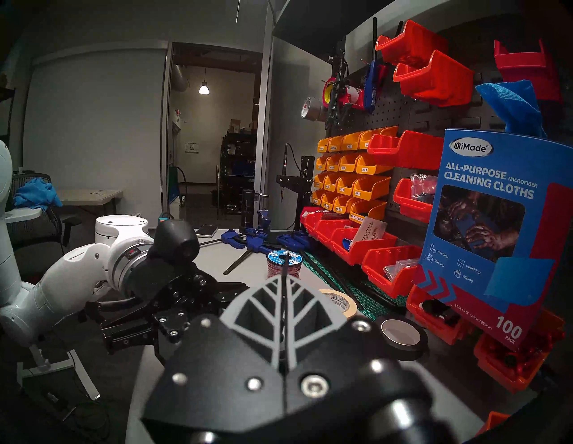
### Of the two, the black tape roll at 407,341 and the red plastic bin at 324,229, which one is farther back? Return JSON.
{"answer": "red plastic bin"}

